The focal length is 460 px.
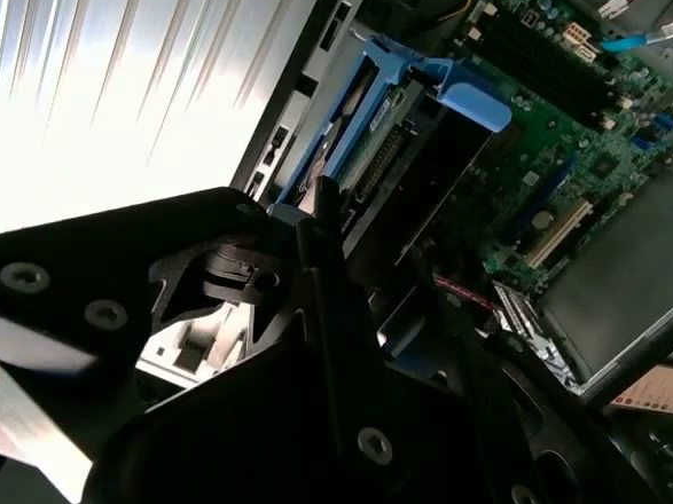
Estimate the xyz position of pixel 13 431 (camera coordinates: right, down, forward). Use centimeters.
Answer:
(-5.1, 2.8, 6.9)

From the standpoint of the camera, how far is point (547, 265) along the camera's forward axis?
0.498 meters

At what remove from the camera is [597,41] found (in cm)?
38.8

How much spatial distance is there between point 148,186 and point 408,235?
1.369 feet

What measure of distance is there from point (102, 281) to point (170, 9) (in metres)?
0.410

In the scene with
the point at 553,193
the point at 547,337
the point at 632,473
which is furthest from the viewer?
the point at 553,193

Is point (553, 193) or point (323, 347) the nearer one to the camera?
point (323, 347)

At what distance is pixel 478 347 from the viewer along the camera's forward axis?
104mm

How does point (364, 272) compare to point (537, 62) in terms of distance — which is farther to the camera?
point (537, 62)

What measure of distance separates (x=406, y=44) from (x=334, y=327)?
35.9cm

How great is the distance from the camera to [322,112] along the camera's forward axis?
0.288 meters

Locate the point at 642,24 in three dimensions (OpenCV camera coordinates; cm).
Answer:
(26.6, -19.8, 39.8)

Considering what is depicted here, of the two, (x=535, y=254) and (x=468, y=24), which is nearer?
(x=468, y=24)

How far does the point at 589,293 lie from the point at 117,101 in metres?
0.508

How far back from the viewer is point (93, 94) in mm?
436

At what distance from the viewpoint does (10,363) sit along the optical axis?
64mm

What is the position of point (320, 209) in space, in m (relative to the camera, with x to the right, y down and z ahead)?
(-0.005, -0.012, 0.130)

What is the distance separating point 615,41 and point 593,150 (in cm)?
10.9

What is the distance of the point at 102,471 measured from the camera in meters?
0.055

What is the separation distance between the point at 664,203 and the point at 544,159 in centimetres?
11.5

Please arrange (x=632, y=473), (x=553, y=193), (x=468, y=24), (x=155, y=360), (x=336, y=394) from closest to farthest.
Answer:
(x=336, y=394)
(x=632, y=473)
(x=468, y=24)
(x=553, y=193)
(x=155, y=360)

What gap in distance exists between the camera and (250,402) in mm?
70

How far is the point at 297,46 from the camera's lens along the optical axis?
25.7cm
